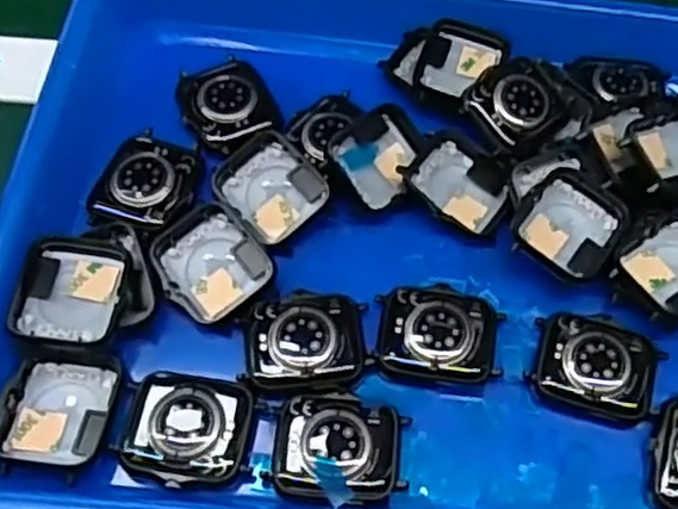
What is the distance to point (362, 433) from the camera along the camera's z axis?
0.900 ft

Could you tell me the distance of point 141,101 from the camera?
37.0 cm

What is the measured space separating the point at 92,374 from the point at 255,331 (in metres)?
0.060

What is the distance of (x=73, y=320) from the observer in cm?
29.5

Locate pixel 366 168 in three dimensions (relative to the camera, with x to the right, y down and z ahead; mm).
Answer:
(12, -35, 330)

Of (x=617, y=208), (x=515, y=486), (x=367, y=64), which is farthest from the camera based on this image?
(x=367, y=64)

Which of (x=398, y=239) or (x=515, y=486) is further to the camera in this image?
(x=398, y=239)

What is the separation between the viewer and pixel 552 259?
306mm

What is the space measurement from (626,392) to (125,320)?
18.1 centimetres

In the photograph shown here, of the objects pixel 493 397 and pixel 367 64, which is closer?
pixel 493 397

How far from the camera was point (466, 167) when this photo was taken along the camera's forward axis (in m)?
0.335

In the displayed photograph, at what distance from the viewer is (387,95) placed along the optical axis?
35.4cm

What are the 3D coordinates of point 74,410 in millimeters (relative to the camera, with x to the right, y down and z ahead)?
(-91, 54, 288)

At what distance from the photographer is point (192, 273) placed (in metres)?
0.316

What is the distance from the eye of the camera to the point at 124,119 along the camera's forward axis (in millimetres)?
361

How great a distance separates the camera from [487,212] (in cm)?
32.8

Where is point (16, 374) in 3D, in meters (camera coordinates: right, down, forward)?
(-0.111, 0.042, 0.288)

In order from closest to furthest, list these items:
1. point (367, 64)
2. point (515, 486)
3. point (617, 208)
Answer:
point (515, 486), point (617, 208), point (367, 64)

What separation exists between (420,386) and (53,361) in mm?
132

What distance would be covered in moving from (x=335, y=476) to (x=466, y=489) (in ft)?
0.152

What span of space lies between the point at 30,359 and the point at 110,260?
0.045 metres

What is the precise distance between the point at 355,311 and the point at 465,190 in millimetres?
74

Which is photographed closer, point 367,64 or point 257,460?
point 257,460
